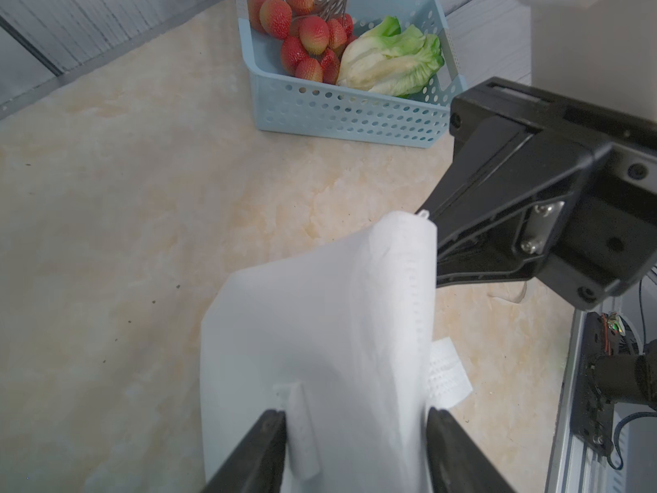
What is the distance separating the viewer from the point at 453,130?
130mm

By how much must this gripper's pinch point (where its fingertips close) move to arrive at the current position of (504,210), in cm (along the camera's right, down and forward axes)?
(5.8, -6.7, 0.4)

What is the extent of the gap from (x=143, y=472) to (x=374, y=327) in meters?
0.252

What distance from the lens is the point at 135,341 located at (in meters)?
0.242

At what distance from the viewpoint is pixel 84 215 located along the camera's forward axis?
26.1 centimetres

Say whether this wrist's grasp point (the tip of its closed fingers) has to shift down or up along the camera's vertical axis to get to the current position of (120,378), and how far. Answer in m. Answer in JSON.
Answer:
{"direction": "down", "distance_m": 0.047}

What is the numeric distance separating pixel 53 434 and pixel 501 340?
18.63 inches

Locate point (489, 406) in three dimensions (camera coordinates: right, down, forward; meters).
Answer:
(0.206, 0.192, 0.331)

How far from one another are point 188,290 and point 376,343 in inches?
9.33

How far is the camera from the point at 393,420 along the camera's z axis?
72 millimetres

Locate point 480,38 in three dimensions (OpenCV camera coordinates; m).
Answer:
(0.249, -0.318, 0.447)

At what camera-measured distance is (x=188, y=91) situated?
13.08 inches

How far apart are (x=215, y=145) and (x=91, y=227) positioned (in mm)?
138

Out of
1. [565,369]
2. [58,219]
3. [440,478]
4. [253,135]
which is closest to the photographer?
[440,478]

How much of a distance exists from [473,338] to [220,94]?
431 millimetres

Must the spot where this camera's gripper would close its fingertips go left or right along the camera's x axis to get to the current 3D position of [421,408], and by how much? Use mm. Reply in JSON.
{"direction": "right", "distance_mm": 21}

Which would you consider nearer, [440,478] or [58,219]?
[440,478]

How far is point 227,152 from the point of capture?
323 mm

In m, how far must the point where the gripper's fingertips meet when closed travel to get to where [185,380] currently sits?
0.206

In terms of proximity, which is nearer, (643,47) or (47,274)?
(643,47)

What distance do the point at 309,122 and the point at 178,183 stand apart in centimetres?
15.9

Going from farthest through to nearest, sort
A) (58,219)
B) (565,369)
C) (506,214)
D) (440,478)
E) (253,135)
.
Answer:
(565,369), (253,135), (58,219), (506,214), (440,478)

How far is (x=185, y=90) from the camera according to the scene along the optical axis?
33.1 centimetres

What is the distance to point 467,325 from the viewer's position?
0.357m

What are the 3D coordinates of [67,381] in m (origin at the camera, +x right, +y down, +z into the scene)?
(-0.200, 0.097, 0.221)

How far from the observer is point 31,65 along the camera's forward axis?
0.265 meters

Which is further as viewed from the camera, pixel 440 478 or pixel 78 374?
pixel 78 374
